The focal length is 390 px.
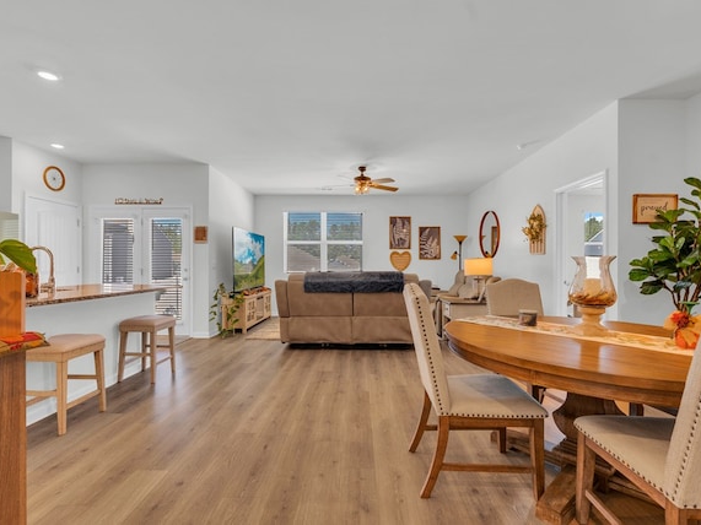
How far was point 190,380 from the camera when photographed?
3.67 metres

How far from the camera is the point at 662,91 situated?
130 inches

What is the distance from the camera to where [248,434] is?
2522mm

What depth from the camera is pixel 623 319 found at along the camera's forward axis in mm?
3569

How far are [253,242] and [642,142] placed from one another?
5.62 m

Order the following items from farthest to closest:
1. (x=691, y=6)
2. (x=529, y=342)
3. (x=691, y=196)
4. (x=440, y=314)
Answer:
(x=440, y=314), (x=691, y=196), (x=691, y=6), (x=529, y=342)

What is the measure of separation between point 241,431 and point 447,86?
118 inches

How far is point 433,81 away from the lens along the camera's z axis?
3105 millimetres

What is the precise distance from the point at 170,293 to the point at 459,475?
499 centimetres

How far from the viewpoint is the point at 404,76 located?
3.03 m

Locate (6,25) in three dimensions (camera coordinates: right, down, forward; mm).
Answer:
(-2072, -1431, 2365)

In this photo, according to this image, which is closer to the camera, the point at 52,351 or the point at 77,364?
the point at 52,351

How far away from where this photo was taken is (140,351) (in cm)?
402

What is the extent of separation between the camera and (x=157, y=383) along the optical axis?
360 centimetres

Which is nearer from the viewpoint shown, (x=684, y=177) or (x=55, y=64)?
(x=55, y=64)

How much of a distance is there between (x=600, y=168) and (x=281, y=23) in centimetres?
314

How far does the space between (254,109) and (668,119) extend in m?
3.71

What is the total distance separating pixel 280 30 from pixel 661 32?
236cm

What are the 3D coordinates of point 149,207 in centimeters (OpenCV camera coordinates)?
(-298, -81, 580)

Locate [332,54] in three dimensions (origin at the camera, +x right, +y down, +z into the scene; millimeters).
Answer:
(-127, -1430, 2703)

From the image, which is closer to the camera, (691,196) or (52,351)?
(52,351)

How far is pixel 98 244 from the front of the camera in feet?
19.2

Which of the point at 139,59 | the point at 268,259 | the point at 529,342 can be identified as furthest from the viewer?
the point at 268,259
